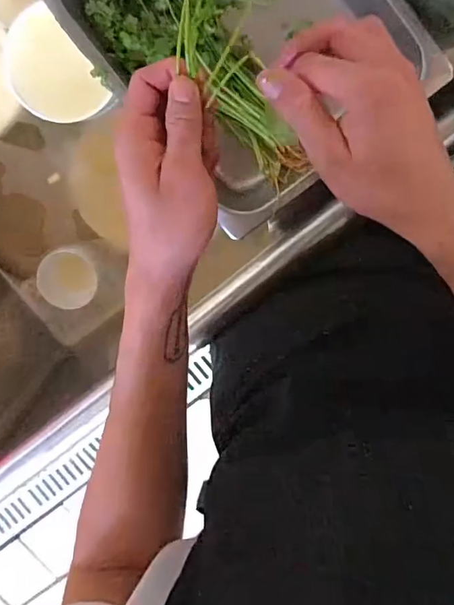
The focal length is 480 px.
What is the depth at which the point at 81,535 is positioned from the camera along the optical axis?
392 millimetres

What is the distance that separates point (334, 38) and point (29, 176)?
2.200 ft

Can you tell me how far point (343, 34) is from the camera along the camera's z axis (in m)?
0.26

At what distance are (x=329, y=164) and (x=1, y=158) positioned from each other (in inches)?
27.73

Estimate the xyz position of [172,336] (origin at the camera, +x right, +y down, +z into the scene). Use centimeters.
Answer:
(-3.8, 1.9, 33.8)

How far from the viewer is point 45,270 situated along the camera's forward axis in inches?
32.50

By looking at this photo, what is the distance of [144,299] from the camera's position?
0.31 m

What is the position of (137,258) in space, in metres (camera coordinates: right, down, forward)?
(-0.058, -0.031, 0.303)

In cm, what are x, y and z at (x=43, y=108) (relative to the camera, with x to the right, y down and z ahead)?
(-29.9, -31.8, 71.2)

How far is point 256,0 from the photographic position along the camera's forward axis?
0.43 meters

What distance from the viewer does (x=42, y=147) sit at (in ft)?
2.55

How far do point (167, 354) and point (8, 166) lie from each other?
2.046ft

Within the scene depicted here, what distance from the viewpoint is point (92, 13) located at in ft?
1.34

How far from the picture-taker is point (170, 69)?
274mm

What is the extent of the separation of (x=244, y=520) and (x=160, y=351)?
0.390 feet

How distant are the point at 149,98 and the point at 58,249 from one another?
0.60 meters

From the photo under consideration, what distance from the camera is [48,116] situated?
2.365ft

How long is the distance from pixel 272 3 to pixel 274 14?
11 mm
